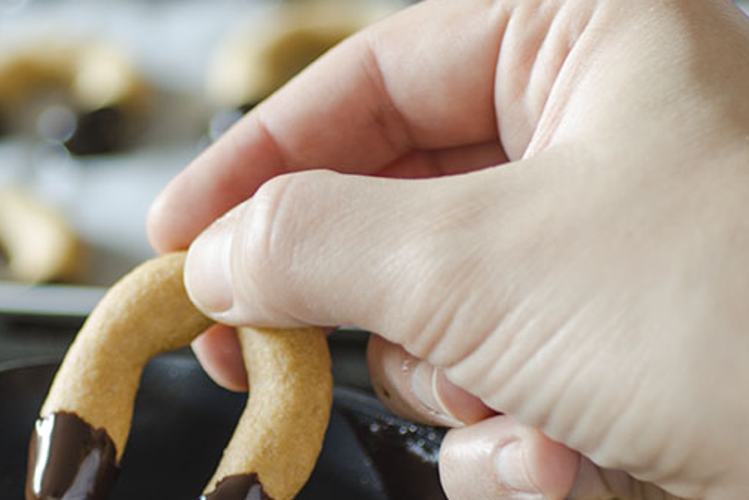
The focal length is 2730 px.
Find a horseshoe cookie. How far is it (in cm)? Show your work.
Location: (110, 402)
Endpoints: (51, 395), (318, 448)
Size in pixels = √((318 − 51)² + (448 − 395)²) = 272 px
Physical size ≈ 4.1 cm
Depth = focal length × physical size / size in pixels = 2730 × 4.1 / 272 = 41.2 cm
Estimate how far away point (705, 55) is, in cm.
41.5
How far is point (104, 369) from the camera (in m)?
0.41
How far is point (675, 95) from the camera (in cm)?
41.0
